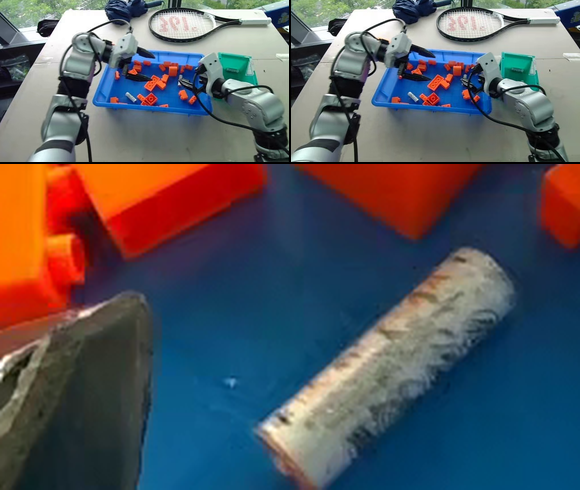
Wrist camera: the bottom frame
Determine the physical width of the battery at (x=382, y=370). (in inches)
0.5 in
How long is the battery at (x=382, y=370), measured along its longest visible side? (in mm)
49 mm
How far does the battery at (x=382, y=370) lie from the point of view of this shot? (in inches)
5.7 in
